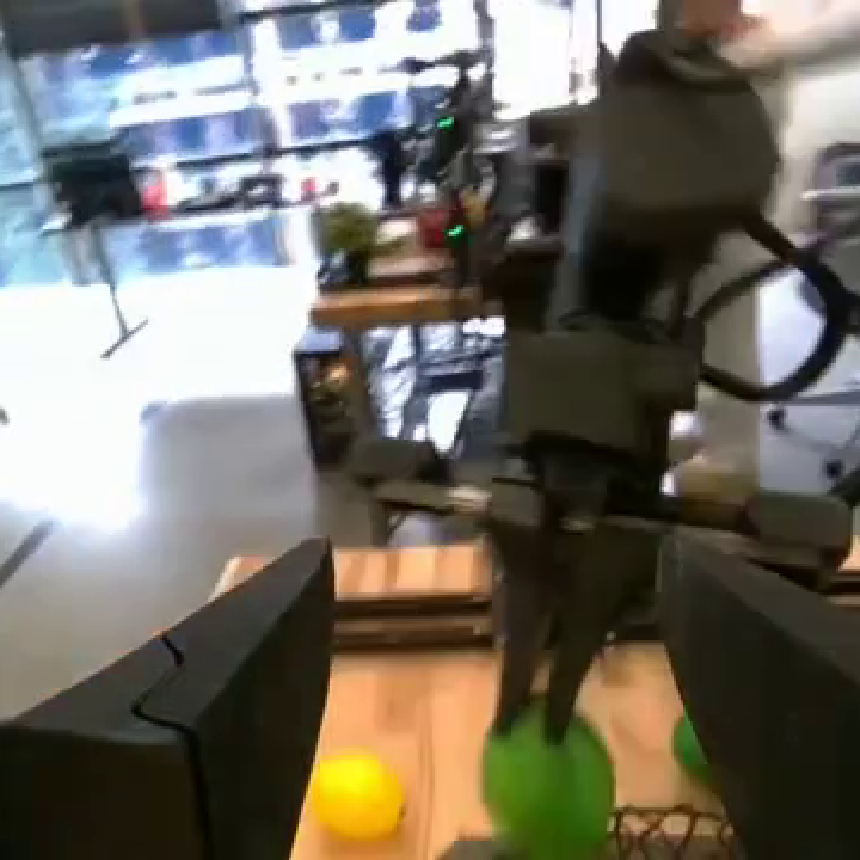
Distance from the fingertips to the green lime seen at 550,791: 21.9 centimeters.
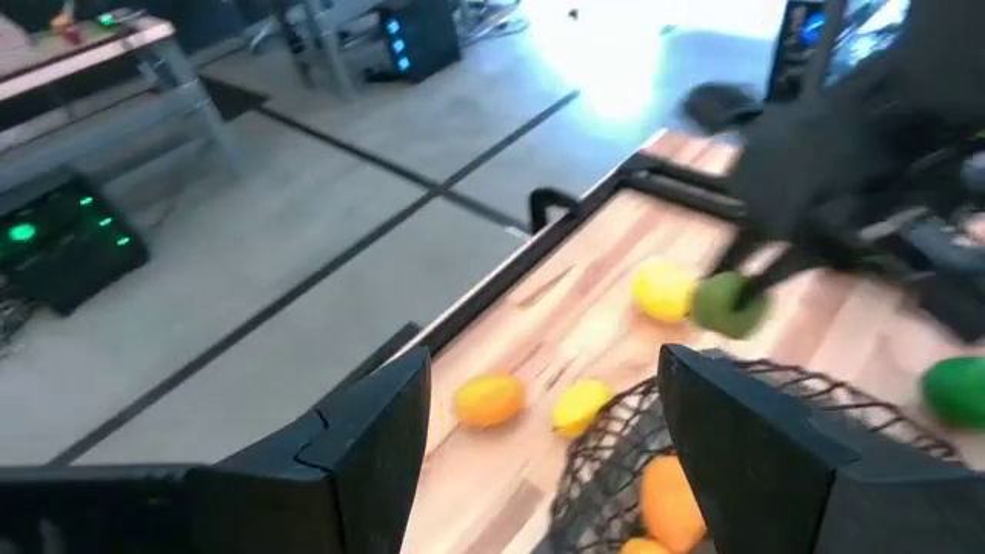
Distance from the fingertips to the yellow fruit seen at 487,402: 43.5 centimeters.
